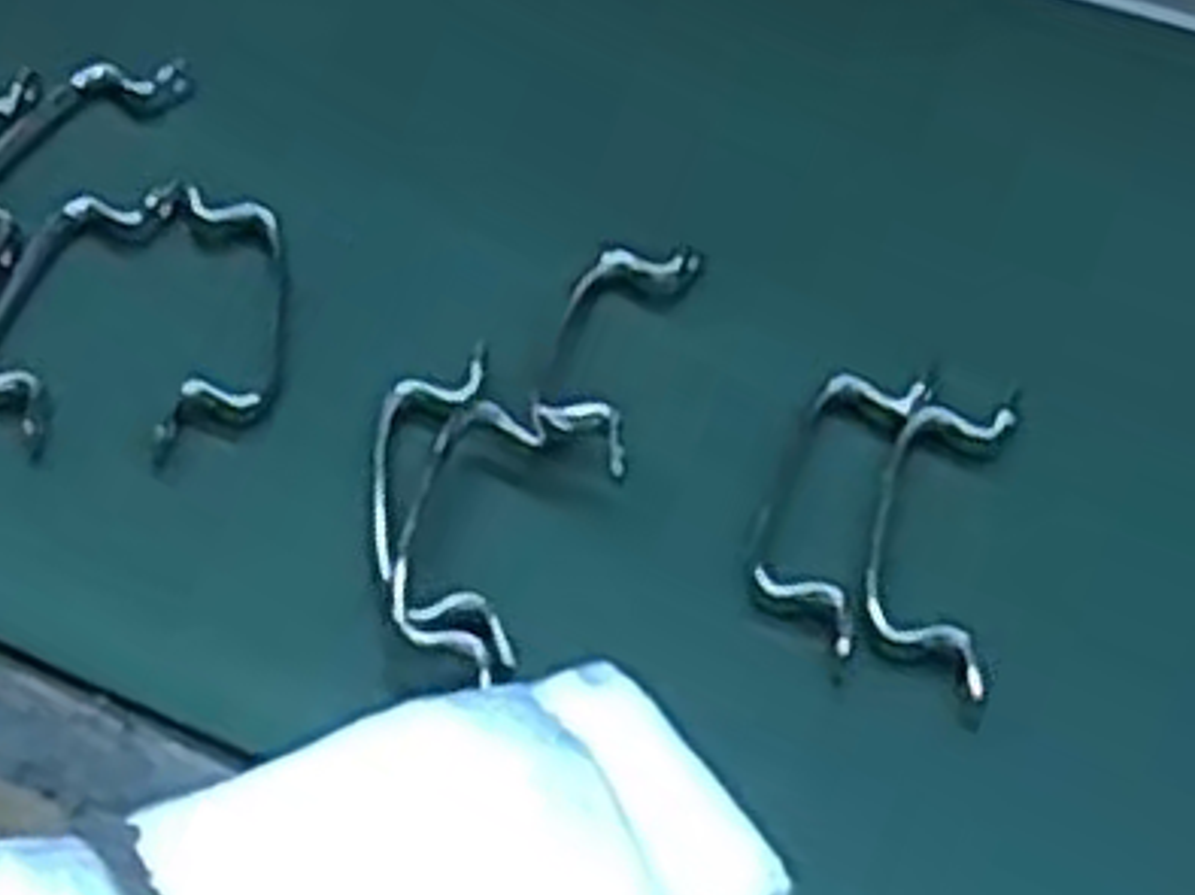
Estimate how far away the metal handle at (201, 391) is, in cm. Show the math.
Edge pixels: (191, 184), (164, 464)
True size ≈ 9.8 cm
Apparent size = √((191 - 164)² + (464 - 184)²) = 281 px
Focal length ≈ 1910 px
Distance from the camera = focal length × true size / apparent size = 1910 × 9.8 / 281 = 66.6 cm
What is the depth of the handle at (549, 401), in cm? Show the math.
Edge pixels: (700, 253), (611, 472)
True size ≈ 8.1 cm
Apparent size = √((700 - 611)² + (472 - 253)²) = 236 px
Distance from the camera = focal length × true size / apparent size = 1910 × 8.1 / 236 = 65.6 cm
